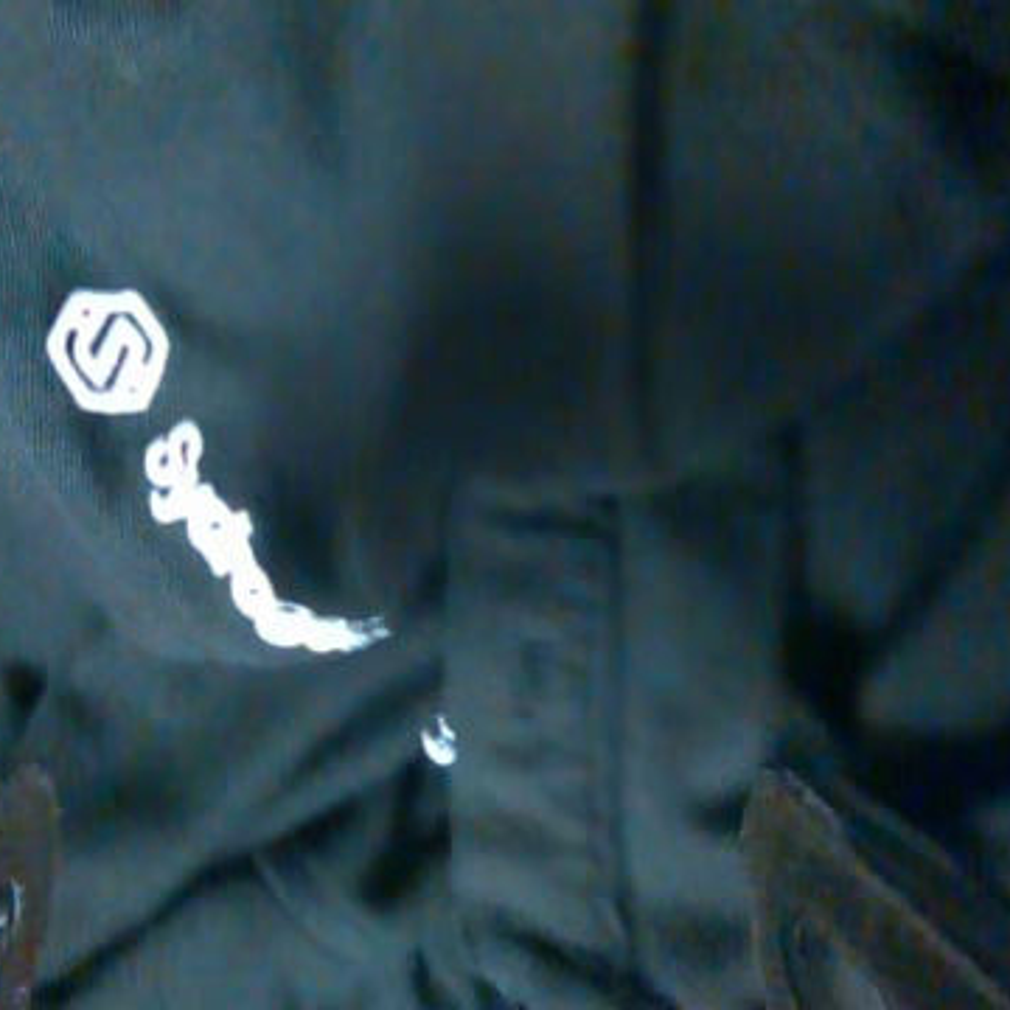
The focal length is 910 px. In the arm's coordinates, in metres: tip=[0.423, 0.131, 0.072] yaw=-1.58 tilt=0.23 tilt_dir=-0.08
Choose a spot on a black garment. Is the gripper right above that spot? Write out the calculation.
Black garment: at (733, 374)
Going straight down, the gripper lands at: (392, 597)
Error right in the image ~ 0.062 m
Error up in the image ~ 0.044 m
Image right, in the arm's axes = (cos(yaw), sin(yaw)) = (cos(-1.58), sin(-1.58)) = (-0.009, -1.000)
Image up, in the arm's axes = (-sin(yaw), cos(yaw)) = (1.000, -0.009)
Move = error right * image right + error up * image up = 0.062 * (-0.009, -1.000) + 0.044 * (1.000, -0.009) = (0.043, -0.062) m
New position = tip + move = (0.423, 0.131) + (0.043, -0.062) = (0.466, 0.069) m
Distance to move = sqrt(0.043**2 + (-0.062)**2) = 0.075 m
Lined up (within 0.02 m)? 0.075 >= 0.02, so no
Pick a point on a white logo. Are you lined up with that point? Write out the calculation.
White logo: at (105, 340)
Going straight down, the gripper lands at: (392, 597)
Error right in the image ~ -0.051 m
Error up in the image ~ 0.049 m
Image right, in the arm's axes = (cos(yaw), sin(yaw)) = (cos(-1.58), sin(-1.58)) = (-0.009, -1.000)
Image up, in the arm's axes = (-sin(yaw), cos(yaw)) = (1.000, -0.009)
Move = error right * image right + error up * image up = -0.051 * (-0.009, -1.000) + 0.049 * (1.000, -0.009) = (0.049, 0.051) m
New position = tip + move = (0.423, 0.131) + (0.049, 0.051) = (0.472, 0.182) m
Distance to move = sqrt(0.049**2 + 0.051**2) = 0.071 m
Lined up (within 0.02 m)? 0.071 >= 0.02, so no
